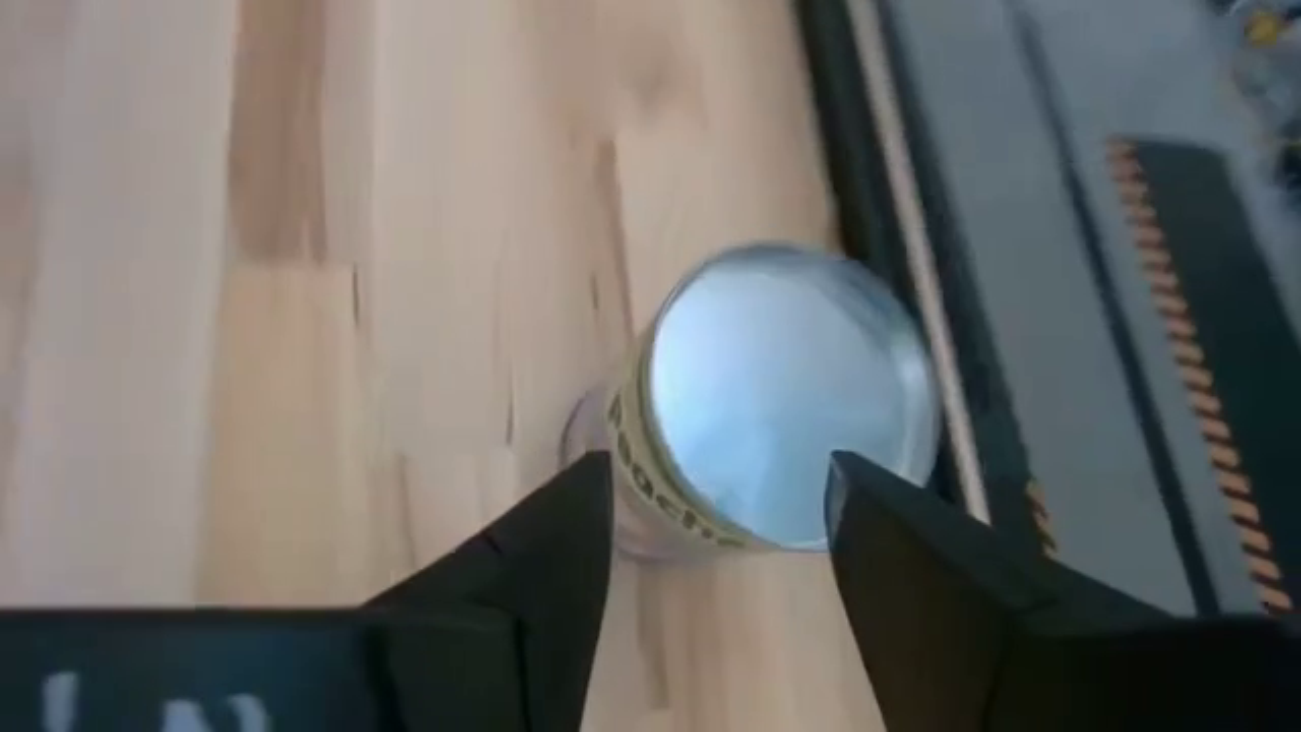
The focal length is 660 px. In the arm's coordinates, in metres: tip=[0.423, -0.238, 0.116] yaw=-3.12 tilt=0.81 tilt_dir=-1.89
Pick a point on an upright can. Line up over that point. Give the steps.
Upright can: pixel (783, 423)
Where the gripper would land: (683, 501)
Gap right in the image ≈ 0.019 m
Gap up in the image ≈ 0.016 m
Image right, in the arm's axes = (cos(yaw), sin(yaw)) = (cos(-3.12), sin(-3.12)) = (-1.000, -0.022)
Image up, in the arm's axes = (-sin(yaw), cos(yaw)) = (0.022, -1.000)
Move = gap right × image right + gap up × image up = 0.019 × (-1.000, -0.022) + 0.016 × (0.022, -1.000) = (-0.019, -0.016) m
New position = tip + move = (0.423, -0.238) + (-0.019, -0.016) = (0.404, -0.254) m
Distance to move = √((-0.019)² + (-0.016)²) = 0.025 m
Lined up before the move (within 0.02 m)? 0.025 ≥ 0.02, so no
